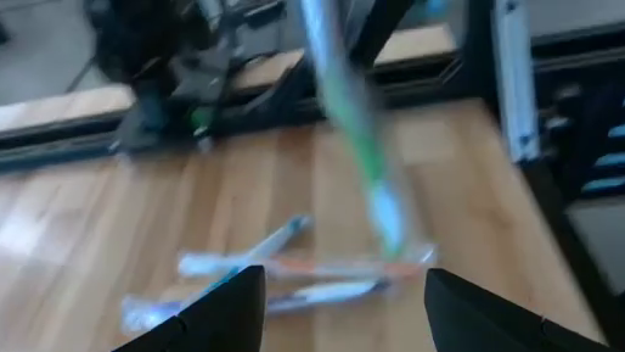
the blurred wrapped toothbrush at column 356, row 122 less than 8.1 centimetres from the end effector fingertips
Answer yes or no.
yes
